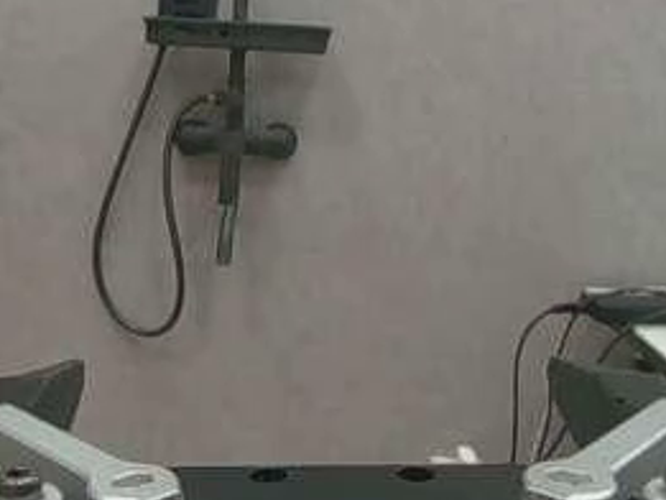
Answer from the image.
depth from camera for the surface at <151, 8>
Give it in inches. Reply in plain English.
The z-distance from the camera to the surface at <151, 8> is 61.4 inches.
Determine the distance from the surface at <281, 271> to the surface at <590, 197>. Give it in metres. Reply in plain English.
The surface at <281, 271> and the surface at <590, 197> are 0.510 metres apart.
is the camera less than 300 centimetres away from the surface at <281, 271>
yes
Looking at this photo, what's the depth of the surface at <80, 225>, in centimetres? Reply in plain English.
In camera coordinates, the surface at <80, 225> has a depth of 162.2 centimetres.
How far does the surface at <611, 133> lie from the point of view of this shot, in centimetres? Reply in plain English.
The surface at <611, 133> sits 162.5 centimetres from the camera.
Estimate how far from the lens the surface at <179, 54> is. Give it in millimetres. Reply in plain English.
Relative to the camera, the surface at <179, 54> sits at a depth of 1567 millimetres.
